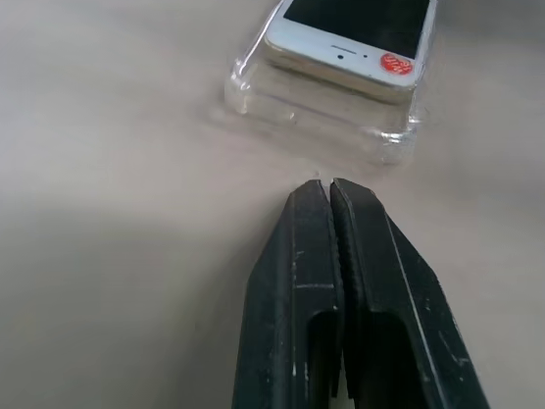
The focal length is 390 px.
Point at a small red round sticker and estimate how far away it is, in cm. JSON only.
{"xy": [399, 66], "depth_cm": 12.3}
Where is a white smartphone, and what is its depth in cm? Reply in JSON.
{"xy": [355, 17], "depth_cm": 13.5}
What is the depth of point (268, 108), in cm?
11.8
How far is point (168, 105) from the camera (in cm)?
11.6
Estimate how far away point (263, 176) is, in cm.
10.8
